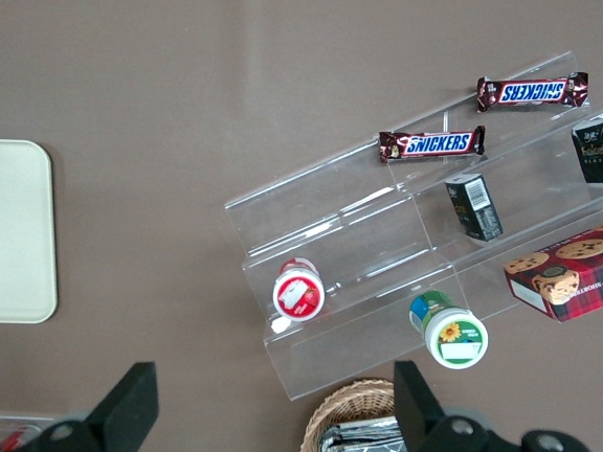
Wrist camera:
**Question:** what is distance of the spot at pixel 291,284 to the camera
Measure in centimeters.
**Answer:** About 39.4 cm.

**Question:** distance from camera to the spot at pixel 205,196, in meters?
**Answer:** About 0.578 m.

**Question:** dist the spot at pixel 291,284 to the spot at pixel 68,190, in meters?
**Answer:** About 0.374 m.

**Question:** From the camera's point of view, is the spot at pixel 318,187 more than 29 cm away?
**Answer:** Yes.

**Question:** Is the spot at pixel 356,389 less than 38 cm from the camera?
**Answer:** No.

